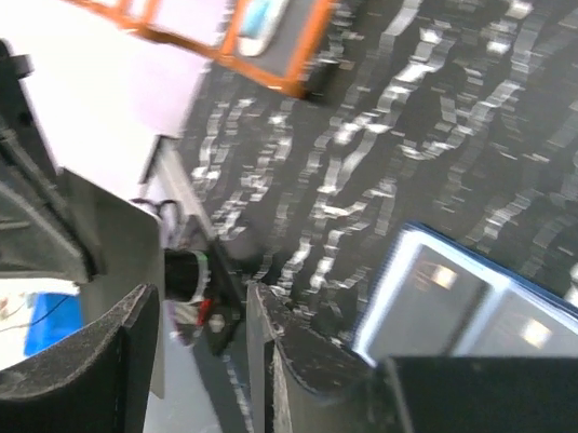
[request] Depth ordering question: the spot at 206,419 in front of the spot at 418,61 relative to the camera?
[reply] no
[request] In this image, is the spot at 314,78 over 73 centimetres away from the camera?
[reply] no
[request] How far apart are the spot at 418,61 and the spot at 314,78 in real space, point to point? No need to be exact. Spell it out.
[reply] twelve centimetres
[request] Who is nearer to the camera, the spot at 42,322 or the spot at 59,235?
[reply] the spot at 59,235
